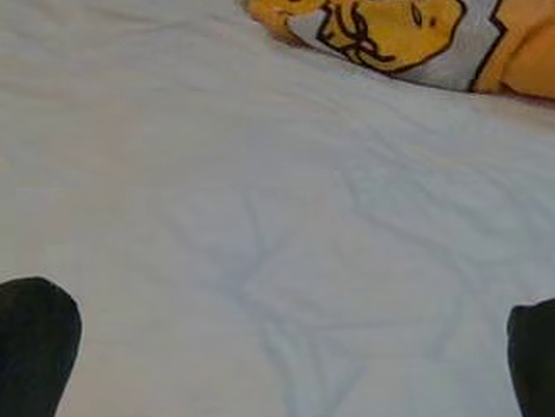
(1) Going by depth from the camera, is the point at (307, 328) the nearer one relative to the point at (206, 0)? (yes/no)
Solution: Yes
(2) Give the depth of the point at (537, 395) relative to the camera.
Solution: 9.3 cm
(3) Quick one: depth of the point at (282, 416)?
Solution: 35.6 cm
(4) Tell me: the point at (43, 223) or the point at (5, 156), which is nearer the camera?
Solution: The point at (43, 223)
